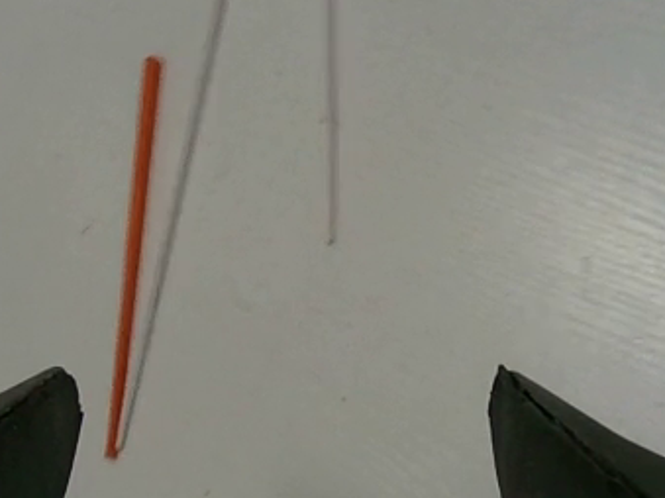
sideways move needed to align with the red chopstick near column 134, row 253?
=> Left 8 cm.
how far left-right is the pale chopstick near column 185, row 169 relative to the hand
=> Left 5 cm.
Looking down the gripper's axis, how far ahead of the tips is the pale chopstick near column 185, row 169?
=> Around 19 cm.
Please estimate how far the red chopstick near column 134, row 253 lies ahead of the gripper tips along its pointing axis.
=> Around 16 cm.
